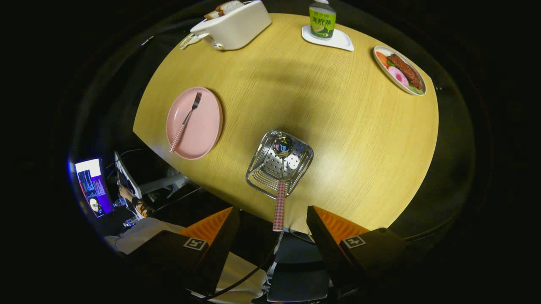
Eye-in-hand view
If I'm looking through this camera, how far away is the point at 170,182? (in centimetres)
115.2
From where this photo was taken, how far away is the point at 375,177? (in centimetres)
25.5
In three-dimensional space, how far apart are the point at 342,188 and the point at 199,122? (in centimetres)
38.9
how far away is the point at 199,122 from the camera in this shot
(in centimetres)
30.9
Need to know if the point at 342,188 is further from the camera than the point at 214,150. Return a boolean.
false
